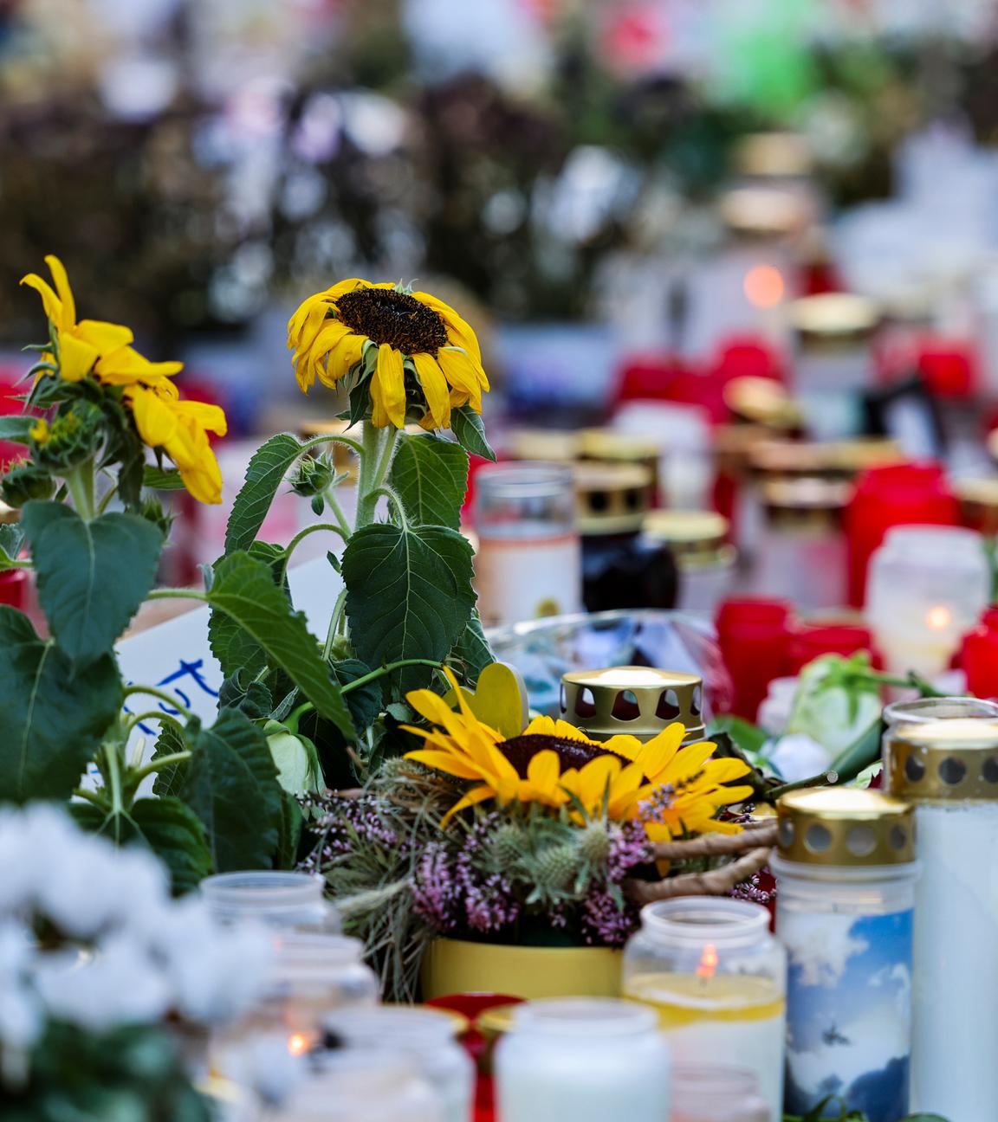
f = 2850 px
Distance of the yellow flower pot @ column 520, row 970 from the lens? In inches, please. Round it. I'd estimate 49 in.
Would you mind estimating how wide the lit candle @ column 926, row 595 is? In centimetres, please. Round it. It's about 8 cm across.
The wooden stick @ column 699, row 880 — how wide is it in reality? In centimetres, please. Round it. Maybe 1 cm.
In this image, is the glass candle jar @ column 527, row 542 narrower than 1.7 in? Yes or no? no
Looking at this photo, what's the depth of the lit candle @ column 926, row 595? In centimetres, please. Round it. It's 198 cm away.
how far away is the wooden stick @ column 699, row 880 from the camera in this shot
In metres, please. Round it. 1.22 m from the camera.
